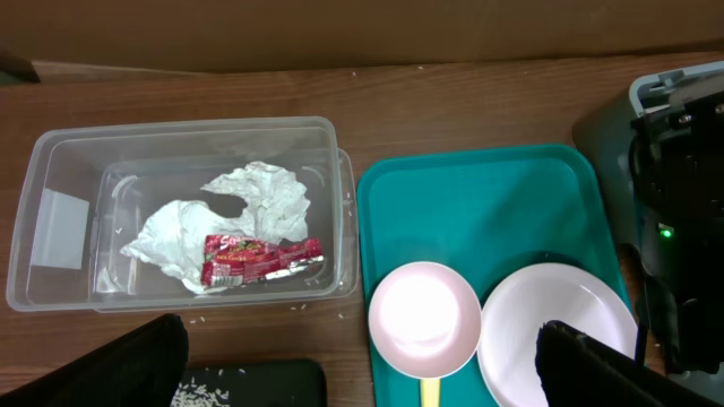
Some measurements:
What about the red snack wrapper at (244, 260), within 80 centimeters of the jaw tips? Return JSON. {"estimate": true}
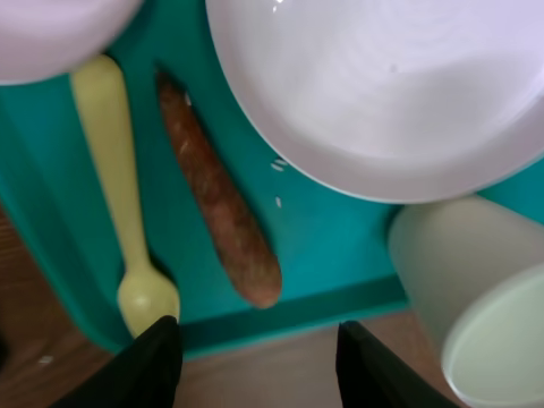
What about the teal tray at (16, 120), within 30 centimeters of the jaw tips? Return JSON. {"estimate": true}
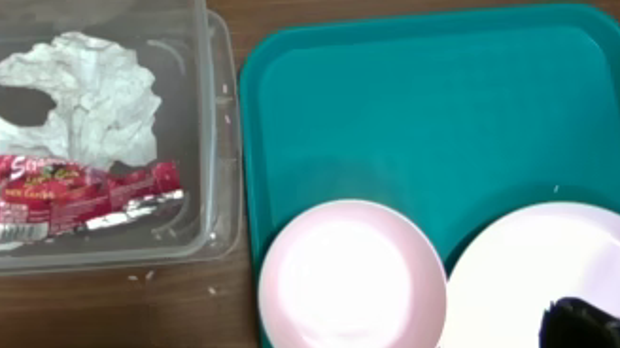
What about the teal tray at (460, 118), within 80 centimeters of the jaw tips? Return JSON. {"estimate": true}
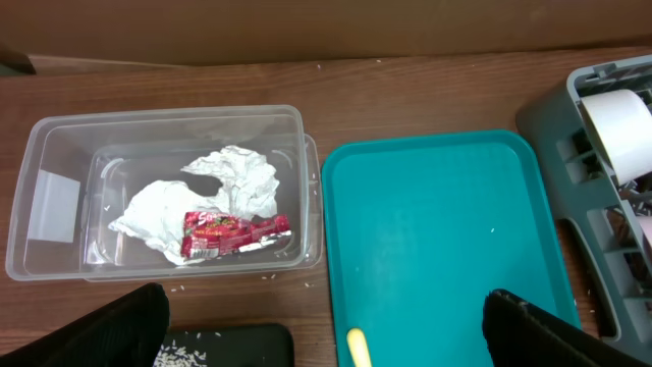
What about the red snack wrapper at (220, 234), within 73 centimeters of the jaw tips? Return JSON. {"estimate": true}
